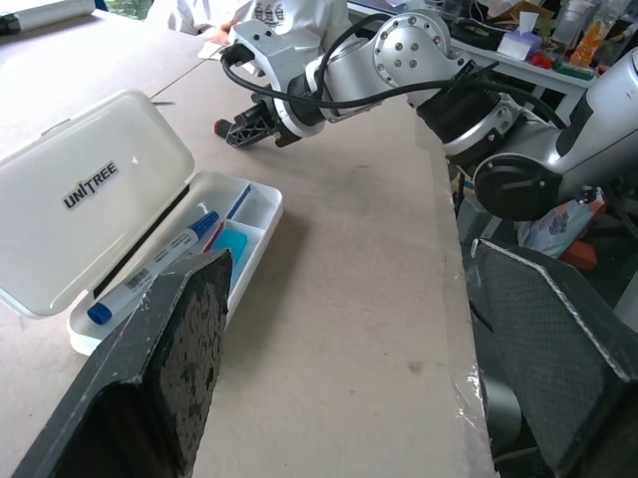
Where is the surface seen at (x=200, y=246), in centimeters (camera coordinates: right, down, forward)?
(-9.2, 0.4, 30.0)

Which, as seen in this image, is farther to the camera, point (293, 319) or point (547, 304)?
point (293, 319)

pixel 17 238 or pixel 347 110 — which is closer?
pixel 17 238

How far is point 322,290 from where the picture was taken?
30.5cm

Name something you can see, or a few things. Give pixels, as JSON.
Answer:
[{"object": "blue-capped marker", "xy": [149, 274]}]

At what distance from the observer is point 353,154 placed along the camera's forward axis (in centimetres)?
47.3

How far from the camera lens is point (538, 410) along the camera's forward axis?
0.244ft

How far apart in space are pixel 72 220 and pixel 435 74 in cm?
27.3

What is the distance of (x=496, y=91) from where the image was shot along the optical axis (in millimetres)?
308

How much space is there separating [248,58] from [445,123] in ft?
0.574

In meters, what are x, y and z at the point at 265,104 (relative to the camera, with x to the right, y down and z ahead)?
(-0.053, -0.130, 0.373)

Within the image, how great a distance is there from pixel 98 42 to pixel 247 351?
55.2cm

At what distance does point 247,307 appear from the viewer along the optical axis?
277mm

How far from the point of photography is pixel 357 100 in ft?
1.027

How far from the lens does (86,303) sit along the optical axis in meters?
0.239

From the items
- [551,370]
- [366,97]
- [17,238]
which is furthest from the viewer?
[366,97]

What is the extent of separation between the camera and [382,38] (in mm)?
294

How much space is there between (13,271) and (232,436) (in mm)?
148
